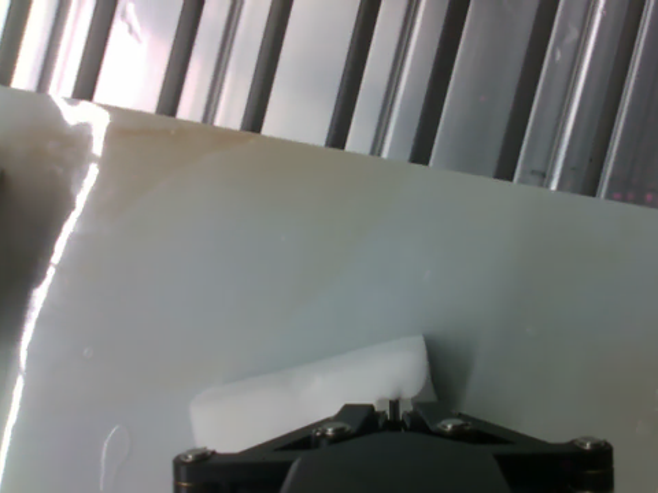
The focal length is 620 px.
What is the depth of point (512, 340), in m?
0.281
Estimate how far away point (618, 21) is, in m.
0.284
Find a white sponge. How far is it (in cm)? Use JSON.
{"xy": [246, 411], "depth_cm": 28.0}
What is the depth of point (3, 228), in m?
0.287
